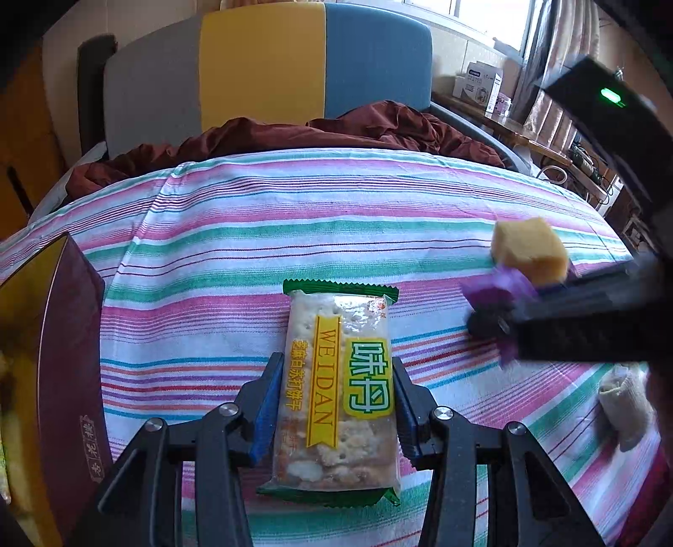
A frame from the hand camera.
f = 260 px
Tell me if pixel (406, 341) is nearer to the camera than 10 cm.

No.

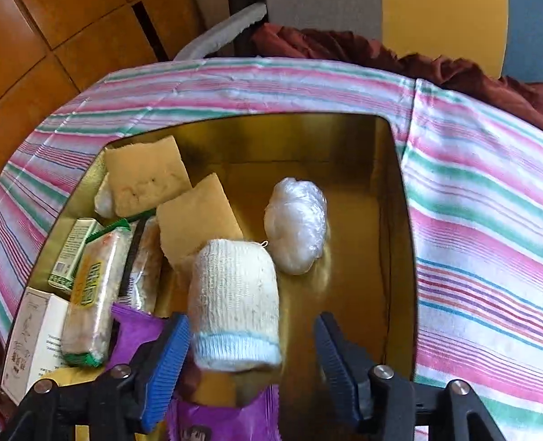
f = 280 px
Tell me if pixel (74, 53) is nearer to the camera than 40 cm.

No.

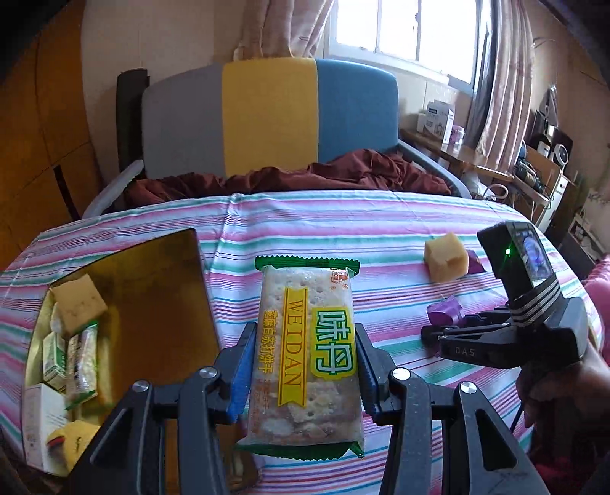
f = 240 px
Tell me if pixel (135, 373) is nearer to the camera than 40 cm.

Yes.

